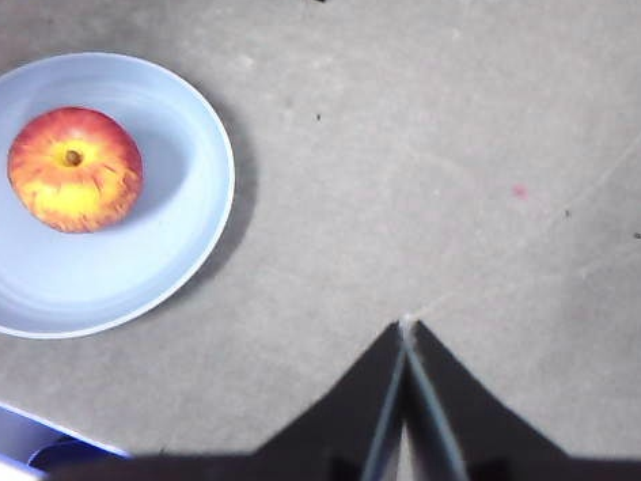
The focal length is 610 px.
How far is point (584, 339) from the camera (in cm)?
41.8
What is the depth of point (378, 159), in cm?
45.2
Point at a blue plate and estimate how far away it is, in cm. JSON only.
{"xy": [40, 281], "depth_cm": 39.4}
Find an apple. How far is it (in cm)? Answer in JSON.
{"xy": [76, 174], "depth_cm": 35.8}
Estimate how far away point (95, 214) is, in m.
0.37
